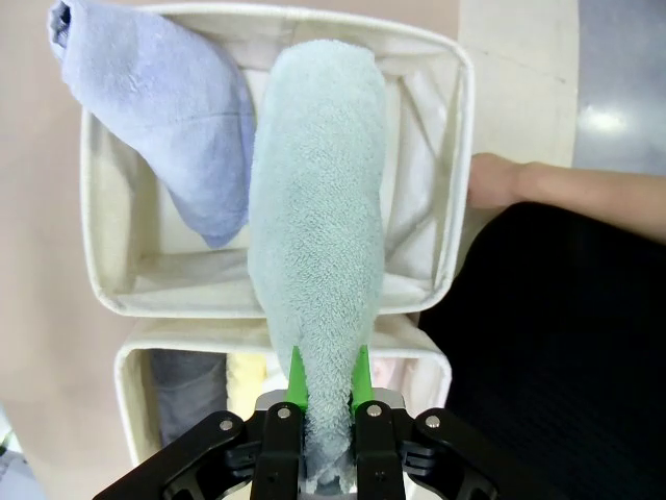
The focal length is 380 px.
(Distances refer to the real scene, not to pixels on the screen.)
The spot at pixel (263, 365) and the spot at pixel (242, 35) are 28 centimeters apart.
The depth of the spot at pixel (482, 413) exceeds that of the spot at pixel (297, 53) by 14 centimeters.
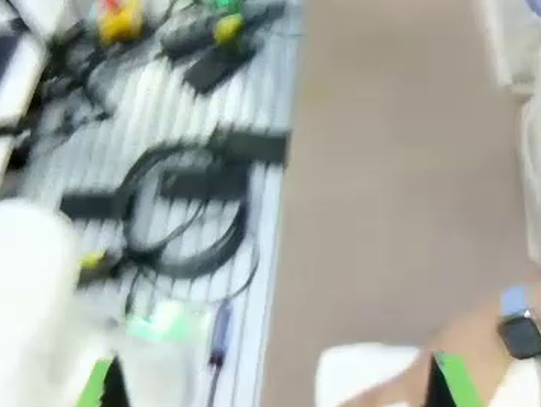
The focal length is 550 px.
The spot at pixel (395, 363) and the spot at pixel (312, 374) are 11 centimeters apart.
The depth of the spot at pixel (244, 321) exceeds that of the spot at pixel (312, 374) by 19 centimeters.
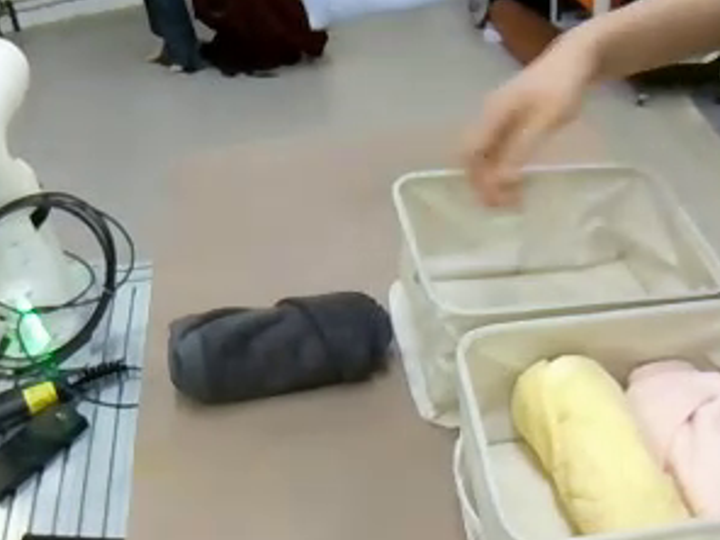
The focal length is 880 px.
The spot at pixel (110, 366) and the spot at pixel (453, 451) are 51 centimeters apart.
